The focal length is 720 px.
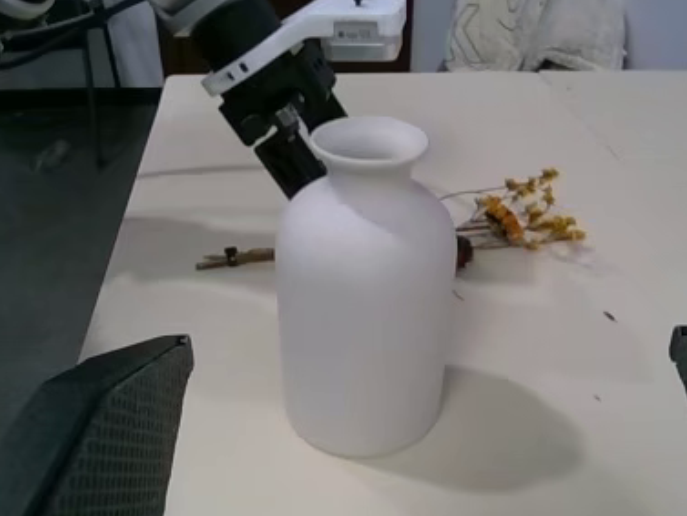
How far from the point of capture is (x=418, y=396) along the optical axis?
0.31m

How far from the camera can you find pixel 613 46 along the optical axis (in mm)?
1252

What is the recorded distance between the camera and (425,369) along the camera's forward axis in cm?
30.7

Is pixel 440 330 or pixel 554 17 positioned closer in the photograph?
pixel 440 330

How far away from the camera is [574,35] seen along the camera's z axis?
125.7cm

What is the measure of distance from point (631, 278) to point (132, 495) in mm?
423

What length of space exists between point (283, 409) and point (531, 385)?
12.7 centimetres

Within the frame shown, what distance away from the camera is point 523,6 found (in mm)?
1283

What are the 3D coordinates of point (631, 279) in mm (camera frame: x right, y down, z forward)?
(183, 14, 446)

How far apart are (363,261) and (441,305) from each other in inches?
1.74

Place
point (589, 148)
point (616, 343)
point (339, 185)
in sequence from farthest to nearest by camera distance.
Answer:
point (589, 148) > point (616, 343) > point (339, 185)

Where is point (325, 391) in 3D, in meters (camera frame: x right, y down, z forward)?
(-0.008, 0.057, 0.308)

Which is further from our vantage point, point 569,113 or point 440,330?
point 569,113

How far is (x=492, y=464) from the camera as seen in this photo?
1.058ft

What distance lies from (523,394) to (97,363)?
306 mm

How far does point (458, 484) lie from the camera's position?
31.3 cm

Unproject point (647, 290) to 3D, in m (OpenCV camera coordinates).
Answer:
(0.190, 0.020, 0.437)

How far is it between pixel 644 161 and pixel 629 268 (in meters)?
0.18

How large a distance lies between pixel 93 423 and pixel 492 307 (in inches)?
14.41

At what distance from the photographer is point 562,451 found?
327 millimetres

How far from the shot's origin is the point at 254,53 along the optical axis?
38.6 centimetres

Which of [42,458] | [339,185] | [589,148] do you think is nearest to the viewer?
[42,458]

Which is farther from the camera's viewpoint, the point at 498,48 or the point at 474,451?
the point at 498,48
